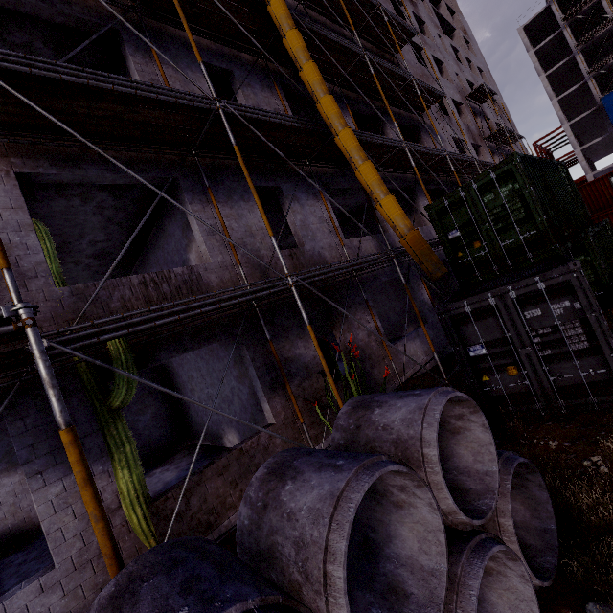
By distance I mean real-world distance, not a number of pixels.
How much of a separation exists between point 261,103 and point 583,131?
67455 millimetres

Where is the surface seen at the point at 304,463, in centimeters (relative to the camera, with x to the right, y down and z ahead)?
(-2, 134, 262)

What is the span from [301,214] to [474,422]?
25.5 feet

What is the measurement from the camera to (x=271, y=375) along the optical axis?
7270mm

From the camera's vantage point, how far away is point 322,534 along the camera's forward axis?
6.31 feet

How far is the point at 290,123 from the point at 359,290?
5276 millimetres

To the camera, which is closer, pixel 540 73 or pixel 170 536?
pixel 170 536

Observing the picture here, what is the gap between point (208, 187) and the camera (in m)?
7.44

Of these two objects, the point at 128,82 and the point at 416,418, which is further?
the point at 128,82

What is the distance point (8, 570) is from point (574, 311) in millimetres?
13857

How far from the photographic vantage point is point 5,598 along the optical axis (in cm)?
402

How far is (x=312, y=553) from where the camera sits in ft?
6.30

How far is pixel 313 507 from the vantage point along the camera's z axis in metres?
2.11

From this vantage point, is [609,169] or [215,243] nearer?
[215,243]

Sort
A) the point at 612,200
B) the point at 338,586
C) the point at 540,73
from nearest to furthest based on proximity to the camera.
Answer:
the point at 338,586 < the point at 612,200 < the point at 540,73

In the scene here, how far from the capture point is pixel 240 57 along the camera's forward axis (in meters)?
10.0

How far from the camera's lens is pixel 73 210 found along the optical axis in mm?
7703

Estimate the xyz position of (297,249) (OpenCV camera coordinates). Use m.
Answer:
(-0.27, -1.68, 9.02)

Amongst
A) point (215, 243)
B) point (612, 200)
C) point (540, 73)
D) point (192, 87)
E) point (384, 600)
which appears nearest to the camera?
point (384, 600)

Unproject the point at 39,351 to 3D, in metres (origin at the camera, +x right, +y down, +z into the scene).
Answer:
(-2.07, 0.35, 2.37)

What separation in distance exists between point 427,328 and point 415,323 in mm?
5600

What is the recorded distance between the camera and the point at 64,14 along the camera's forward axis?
6.82 m

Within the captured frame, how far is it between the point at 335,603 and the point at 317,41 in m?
12.9
